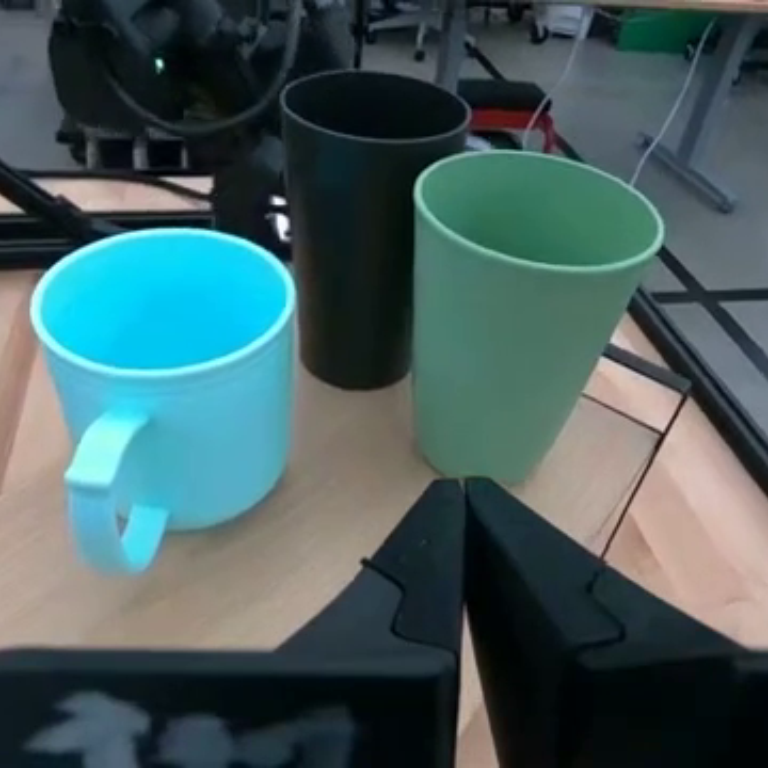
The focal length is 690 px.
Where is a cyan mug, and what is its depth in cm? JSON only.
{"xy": [163, 306], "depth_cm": 27.6}
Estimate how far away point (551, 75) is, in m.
3.864
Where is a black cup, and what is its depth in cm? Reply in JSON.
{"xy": [348, 216], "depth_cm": 27.2}
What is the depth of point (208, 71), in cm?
40.6
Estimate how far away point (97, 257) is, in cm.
24.9
